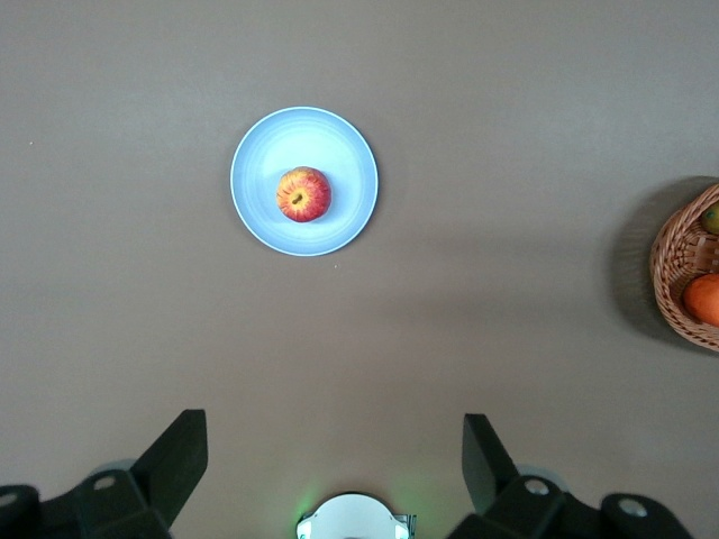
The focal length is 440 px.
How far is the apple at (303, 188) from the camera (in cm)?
56.0
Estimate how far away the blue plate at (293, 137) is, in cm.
58.9
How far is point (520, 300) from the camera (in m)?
0.649
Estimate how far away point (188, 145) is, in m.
0.599
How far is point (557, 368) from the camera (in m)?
0.674
